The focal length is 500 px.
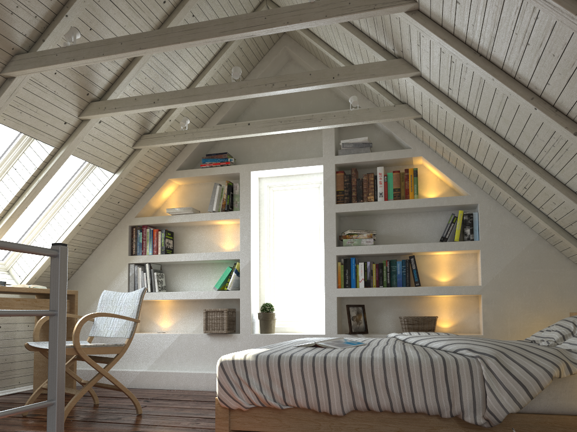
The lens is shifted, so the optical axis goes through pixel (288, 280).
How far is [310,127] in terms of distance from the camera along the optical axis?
3.37 meters

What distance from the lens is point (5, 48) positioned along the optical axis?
98.7 inches

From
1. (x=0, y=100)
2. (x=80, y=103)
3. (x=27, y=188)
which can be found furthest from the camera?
(x=27, y=188)

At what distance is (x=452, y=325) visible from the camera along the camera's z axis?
12.3 ft

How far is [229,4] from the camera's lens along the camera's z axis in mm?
3372

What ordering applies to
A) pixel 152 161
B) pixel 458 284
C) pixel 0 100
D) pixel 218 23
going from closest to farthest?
pixel 218 23
pixel 0 100
pixel 458 284
pixel 152 161

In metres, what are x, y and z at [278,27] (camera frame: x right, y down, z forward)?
(-0.05, -1.11, 2.18)

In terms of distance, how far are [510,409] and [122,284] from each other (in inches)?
137

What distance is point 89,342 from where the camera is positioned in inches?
132

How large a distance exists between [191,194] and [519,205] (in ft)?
8.74

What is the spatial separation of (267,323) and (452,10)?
2.61 m

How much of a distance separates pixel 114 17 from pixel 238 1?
973 mm

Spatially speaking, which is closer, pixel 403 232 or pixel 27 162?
pixel 27 162

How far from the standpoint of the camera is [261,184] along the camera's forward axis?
422cm

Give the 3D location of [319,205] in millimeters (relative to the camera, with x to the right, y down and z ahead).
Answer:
(259, -637, 4186)

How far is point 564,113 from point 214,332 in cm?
288

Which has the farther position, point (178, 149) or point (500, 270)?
point (178, 149)

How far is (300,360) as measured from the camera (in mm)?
1931

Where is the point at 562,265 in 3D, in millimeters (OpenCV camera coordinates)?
(1865, -99, 3379)

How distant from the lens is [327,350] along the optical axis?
2.11 m

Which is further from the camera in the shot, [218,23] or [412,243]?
[412,243]

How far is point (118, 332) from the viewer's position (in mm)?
3166

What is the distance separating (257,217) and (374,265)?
3.59 feet
